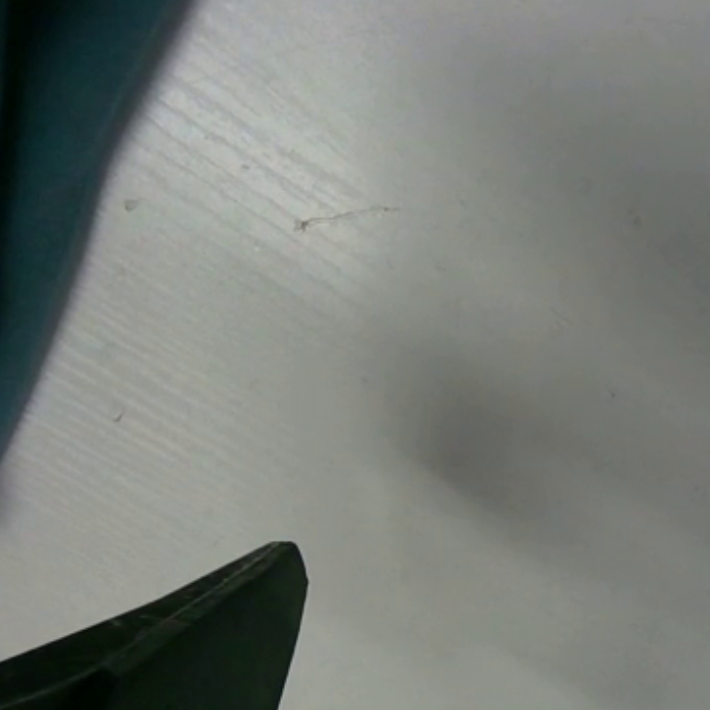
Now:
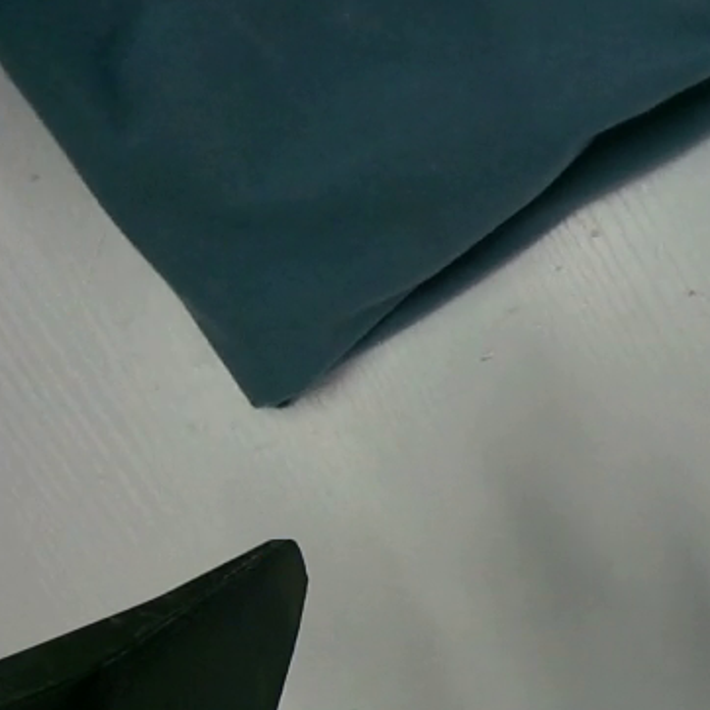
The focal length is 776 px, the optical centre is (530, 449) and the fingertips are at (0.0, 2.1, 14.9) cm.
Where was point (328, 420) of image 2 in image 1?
[10, 545]
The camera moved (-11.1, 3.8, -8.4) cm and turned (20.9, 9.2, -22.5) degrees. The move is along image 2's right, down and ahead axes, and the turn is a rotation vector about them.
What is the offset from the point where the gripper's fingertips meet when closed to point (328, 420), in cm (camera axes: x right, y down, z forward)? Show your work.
In image 1: (10, 545)
Lens distortion: small
Without the rotation = (10, 545) rotated by (-20.9, -9.2, 22.5) degrees = (-298, 594)
Shift in x = -298 - 328 = -626 px
Pixels from centre = -298 - 530 = -828 px
Depth = (focal length × move right - pixels from centre × move ahead) / shift = (776 × (-11.1) - (-828) × (-8.4)) / (-626) = (-8613.6 - 6955.2) / (-626) = -15568.8 / (-626) = 24.9 cm
Right of the camera = (x - centre x) × depth / focal length = (328 - 530) × 24.9 / 776 = -6.5 cm
Down from the camera = (y - centre y) × depth / focal length = (420 - 449) × 24.9 / 776 = -0.9 cm
Offset = (right, down, depth) - fingertips = (-6.5, -0.9, 24.9) - (0.0, 2.1, 14.9) = (-6.5, -3.0, 10.0) cm
Is that point where the fingertips would close? no
